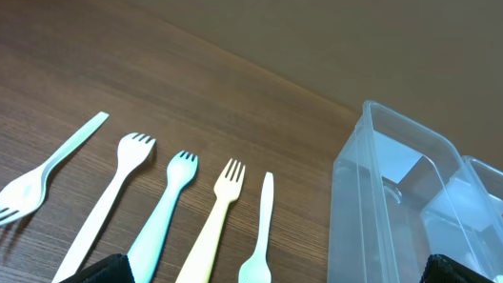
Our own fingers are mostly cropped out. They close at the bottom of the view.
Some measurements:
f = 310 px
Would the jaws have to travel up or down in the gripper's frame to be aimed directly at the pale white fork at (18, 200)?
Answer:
down
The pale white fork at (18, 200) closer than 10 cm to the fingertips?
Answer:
no
